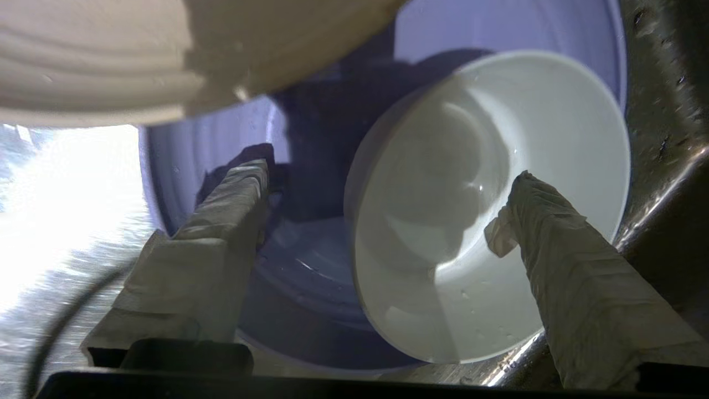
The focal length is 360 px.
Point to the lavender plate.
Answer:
[221,144]

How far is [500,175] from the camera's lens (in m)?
0.177

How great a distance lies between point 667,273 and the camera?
21.2 centimetres
